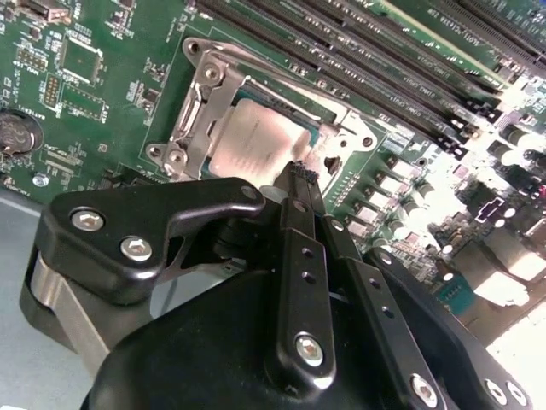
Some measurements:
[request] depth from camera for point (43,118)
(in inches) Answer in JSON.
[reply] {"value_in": 6.7}
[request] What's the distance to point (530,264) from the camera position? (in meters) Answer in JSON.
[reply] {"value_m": 0.174}
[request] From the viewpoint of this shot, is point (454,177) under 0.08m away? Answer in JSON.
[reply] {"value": false}
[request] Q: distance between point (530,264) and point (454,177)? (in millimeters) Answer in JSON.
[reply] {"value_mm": 59}
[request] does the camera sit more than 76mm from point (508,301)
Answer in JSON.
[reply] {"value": true}
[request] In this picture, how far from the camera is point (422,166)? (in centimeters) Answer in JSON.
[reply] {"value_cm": 17.8}
